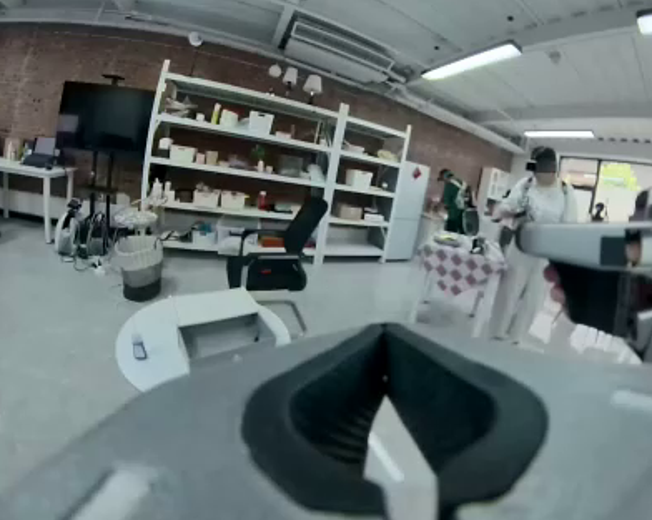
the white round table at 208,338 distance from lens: 0.8 m.
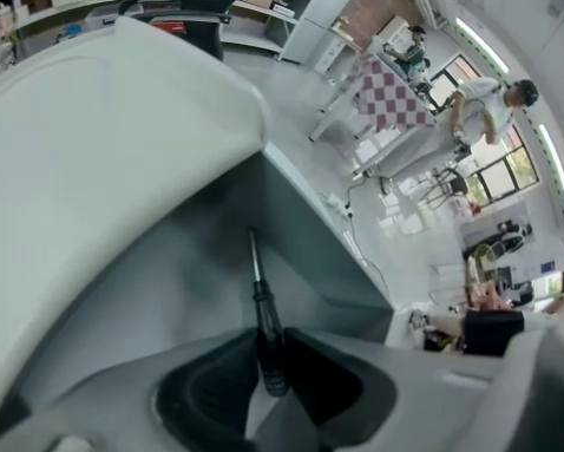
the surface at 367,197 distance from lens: 1.6 m.
